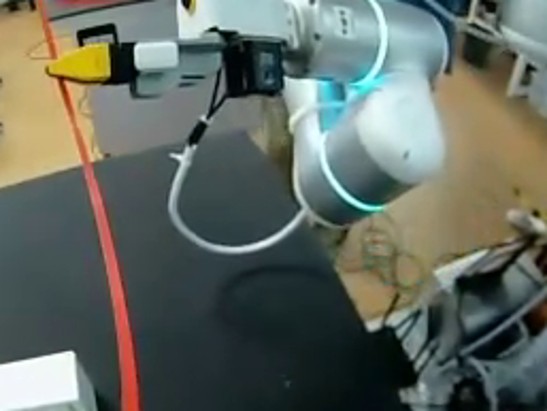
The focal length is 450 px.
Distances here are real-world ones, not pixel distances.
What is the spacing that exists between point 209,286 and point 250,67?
0.396 metres

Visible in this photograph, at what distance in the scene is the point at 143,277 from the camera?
0.663 metres

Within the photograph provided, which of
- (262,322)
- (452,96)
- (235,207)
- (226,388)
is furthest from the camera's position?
(452,96)

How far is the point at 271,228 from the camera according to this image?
76.1 centimetres

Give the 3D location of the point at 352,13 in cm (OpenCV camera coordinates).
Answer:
(8.2, -17.5, 38.9)

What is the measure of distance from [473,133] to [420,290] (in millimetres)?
1365

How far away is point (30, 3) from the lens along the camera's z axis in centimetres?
386.3

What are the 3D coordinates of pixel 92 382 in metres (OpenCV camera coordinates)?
(-0.234, 0.237, 0.533)

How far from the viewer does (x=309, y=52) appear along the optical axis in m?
0.387

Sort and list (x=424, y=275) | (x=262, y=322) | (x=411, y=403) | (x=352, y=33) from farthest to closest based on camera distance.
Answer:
(x=424, y=275), (x=411, y=403), (x=262, y=322), (x=352, y=33)

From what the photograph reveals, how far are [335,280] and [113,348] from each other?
0.351 meters

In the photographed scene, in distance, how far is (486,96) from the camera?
2954 millimetres

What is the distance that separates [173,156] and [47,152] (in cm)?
154.4

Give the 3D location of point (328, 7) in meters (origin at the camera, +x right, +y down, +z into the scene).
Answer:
(0.059, -0.174, 0.375)

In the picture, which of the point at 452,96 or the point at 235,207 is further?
the point at 452,96

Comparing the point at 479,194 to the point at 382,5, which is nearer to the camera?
the point at 382,5

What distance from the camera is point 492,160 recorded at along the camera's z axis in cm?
239.0

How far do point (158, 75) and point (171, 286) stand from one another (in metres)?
0.406

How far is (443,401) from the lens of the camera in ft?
3.969

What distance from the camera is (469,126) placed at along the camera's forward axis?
102.81 inches

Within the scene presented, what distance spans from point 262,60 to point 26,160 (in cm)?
207.3

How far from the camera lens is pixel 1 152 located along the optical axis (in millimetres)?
2068

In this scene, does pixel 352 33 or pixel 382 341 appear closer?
pixel 352 33
